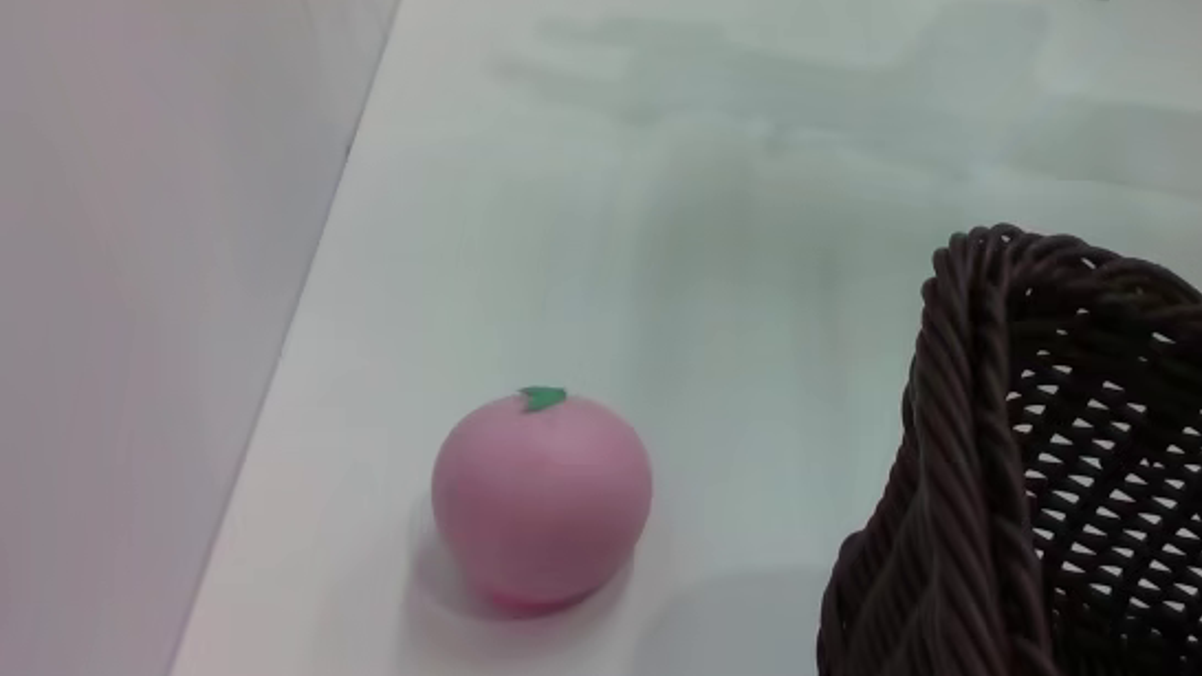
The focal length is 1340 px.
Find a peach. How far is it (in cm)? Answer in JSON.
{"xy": [540, 498], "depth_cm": 36.4}
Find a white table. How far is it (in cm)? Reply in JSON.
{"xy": [771, 197], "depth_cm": 56.5}
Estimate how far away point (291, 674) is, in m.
0.384
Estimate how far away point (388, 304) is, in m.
0.501
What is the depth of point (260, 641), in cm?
39.2
